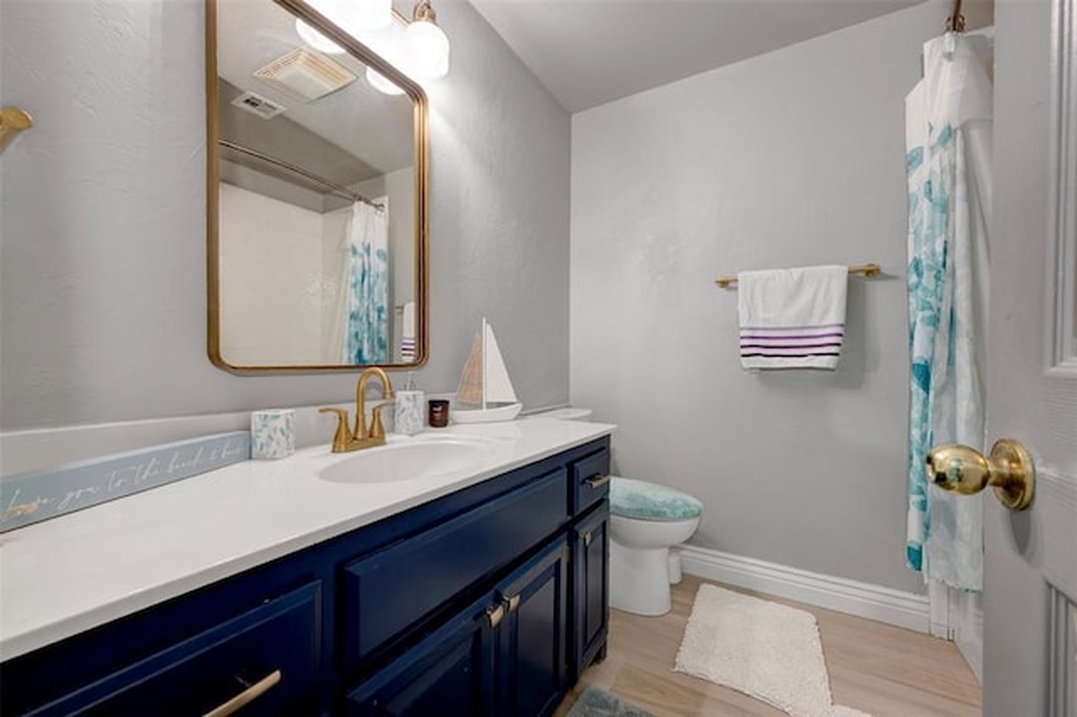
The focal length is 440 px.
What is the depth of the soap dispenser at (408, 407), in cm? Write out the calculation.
Opposite edges: (409, 370), (409, 435)
True size ≈ 19.1 cm
Apparent size = 435 - 370 = 65 px
Distance from the camera = focal length · true size / apparent size = 440 · 19.1 / 65 = 129.3 cm
